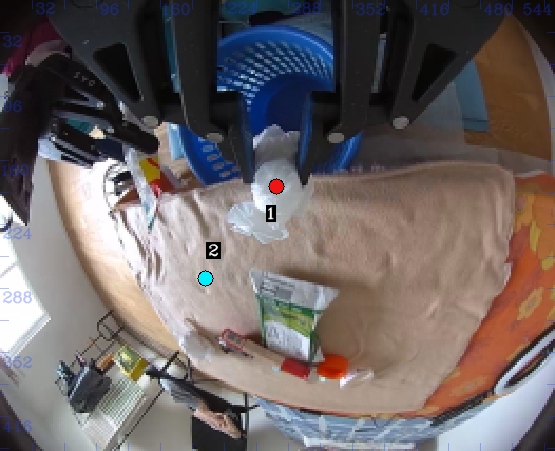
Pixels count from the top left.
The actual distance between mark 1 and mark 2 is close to 22 centimetres.
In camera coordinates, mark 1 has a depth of 11 centimetres.
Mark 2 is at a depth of 29 centimetres.
